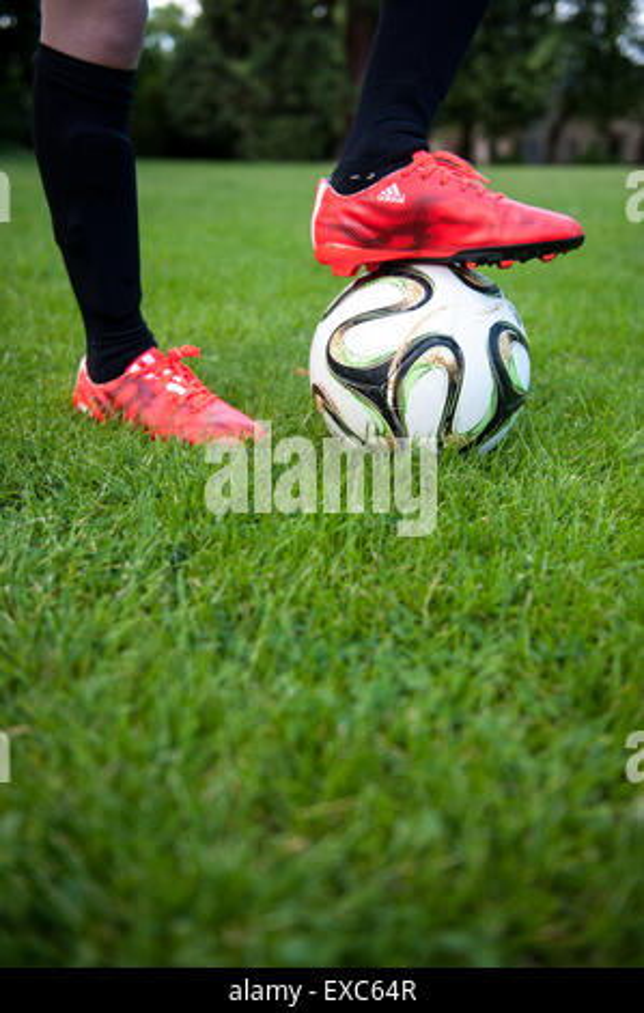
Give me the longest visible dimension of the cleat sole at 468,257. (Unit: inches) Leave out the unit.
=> 11
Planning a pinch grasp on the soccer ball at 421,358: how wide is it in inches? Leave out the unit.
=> 9
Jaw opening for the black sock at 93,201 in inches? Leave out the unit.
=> 3
